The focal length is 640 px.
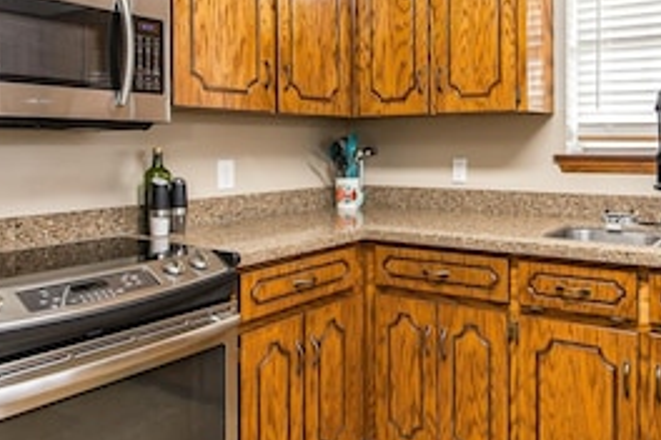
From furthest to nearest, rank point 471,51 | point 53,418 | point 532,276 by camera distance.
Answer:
point 471,51
point 532,276
point 53,418

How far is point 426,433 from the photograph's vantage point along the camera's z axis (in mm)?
2407

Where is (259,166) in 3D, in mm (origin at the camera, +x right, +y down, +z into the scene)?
(-272, -246, 2911)

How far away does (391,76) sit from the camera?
109 inches

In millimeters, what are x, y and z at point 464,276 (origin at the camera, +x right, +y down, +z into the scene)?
(482, 194, 2206)

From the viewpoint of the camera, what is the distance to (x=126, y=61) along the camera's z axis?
1985 mm

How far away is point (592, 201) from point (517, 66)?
2.09 ft

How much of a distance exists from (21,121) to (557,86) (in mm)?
1875

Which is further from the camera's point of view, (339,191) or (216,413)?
(339,191)

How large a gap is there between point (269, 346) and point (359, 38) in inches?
56.8

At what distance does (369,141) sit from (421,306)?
115cm

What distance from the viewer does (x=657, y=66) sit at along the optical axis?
227 centimetres

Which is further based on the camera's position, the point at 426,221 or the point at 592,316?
the point at 426,221

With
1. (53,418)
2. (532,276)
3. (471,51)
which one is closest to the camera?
(53,418)

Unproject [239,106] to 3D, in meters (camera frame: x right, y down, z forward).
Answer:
(-0.30, -0.43, 2.46)

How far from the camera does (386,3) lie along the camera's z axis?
2.78 meters

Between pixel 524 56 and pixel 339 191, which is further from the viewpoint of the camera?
pixel 339 191

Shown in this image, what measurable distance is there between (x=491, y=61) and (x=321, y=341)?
4.11 feet

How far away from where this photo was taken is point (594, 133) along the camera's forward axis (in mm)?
2470

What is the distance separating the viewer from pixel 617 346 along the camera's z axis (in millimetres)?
1862

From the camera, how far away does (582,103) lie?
2.48 metres

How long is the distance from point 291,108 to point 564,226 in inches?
47.0

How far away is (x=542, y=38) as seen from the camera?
7.98 ft
